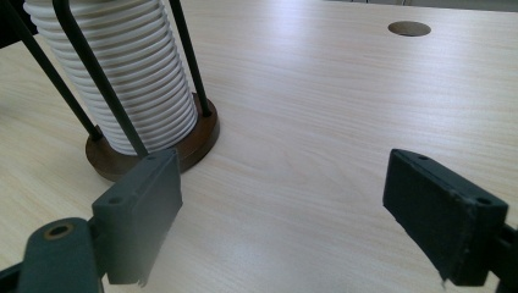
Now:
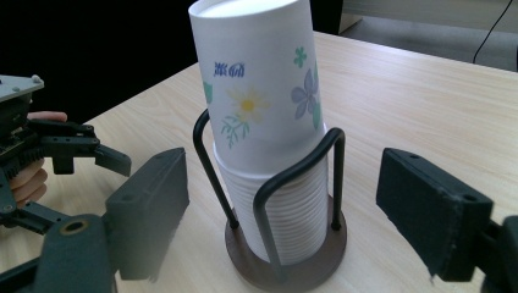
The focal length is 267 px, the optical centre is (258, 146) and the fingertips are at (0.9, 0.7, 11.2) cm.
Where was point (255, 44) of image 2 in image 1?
out of view
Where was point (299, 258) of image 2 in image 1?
[167, 144]
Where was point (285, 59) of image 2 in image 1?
out of view
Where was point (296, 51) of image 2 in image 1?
out of view
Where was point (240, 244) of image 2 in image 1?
[103, 150]
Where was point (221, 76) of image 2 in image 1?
out of view
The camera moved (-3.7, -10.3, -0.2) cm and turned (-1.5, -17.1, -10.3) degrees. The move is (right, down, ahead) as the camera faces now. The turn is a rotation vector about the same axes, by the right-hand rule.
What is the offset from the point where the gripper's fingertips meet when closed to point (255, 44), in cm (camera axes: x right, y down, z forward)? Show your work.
Same point in image 1: out of view, so can't triangulate
Estimated depth: about 10.4 cm
Right of the camera = (x - centre x) * depth / focal length = (255 - 258) * 10.4 / 267 = -0.1 cm
Down from the camera = (y - centre y) * depth / focal length = (44 - 146) * 10.4 / 267 = -4.0 cm
Offset = (right, down, depth) - fingertips = (-0.1, -4.0, 10.4) - (0.9, 0.7, 11.2) = (-1.0, -4.7, -0.8) cm
Between the fingers? no
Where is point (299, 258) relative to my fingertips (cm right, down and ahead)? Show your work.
Same point in image 1: (167, 144)
Lens distortion: small
With the camera's turn undone = (167, 144) rotated by (1.5, 17.1, 10.3) degrees = (252, 129)
Disparity in y = 129 - 258 = -129 px
Pixels from centre = 129 - 146 = -17 px
Depth = (focal length * move down - pixels from centre * move ahead) / disparity = (267 * (-10.3) - (-17) * (-0.2)) / (-129) = (-2750.1 - 3.4) / (-129) = -2753.5 / (-129) = 21.3 cm
Right of the camera = (x - centre x) * depth / focal length = (299 - 258) * 21.3 / 267 = 3.3 cm
Down from the camera = (y - centre y) * depth / focal length = (258 - 146) * 21.3 / 267 = 8.9 cm
Offset = (right, down, depth) - fingertips = (3.3, 8.9, 21.3) - (0.9, 0.7, 11.2) = (2.4, 8.2, 10.1) cm
Between the fingers? no
